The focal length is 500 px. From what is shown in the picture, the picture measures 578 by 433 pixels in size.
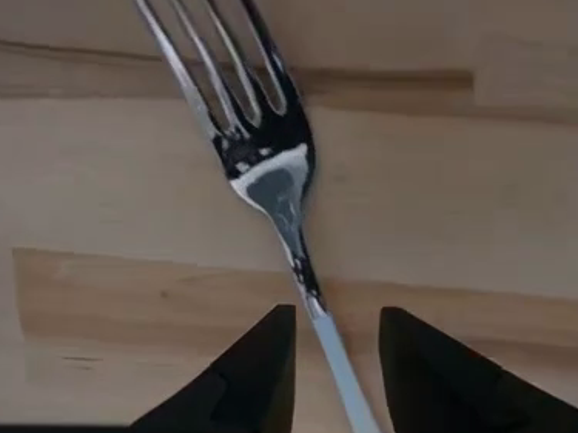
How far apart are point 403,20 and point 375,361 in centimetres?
8.9

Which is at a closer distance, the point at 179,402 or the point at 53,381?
the point at 179,402

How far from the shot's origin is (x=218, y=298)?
0.142 metres

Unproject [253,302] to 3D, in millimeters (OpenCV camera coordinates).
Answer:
(-10, 25, 141)

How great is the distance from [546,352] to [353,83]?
0.088 metres

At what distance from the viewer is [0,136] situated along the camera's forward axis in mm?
140

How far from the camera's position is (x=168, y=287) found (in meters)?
0.144

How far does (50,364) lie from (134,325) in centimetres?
3.4

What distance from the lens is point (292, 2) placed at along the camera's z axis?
0.396ft

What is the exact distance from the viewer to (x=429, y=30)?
117mm

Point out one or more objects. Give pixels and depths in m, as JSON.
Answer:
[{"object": "orange-handled fork", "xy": [272, 179], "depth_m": 0.131}]

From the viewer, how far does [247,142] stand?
12.9 cm

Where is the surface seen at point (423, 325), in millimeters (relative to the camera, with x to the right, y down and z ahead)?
(25, 20, 92)

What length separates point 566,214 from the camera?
122 millimetres

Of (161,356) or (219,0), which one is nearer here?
(219,0)

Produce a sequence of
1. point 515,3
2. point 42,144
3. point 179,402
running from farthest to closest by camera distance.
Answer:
point 42,144 > point 515,3 > point 179,402

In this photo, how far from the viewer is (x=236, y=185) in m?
0.132
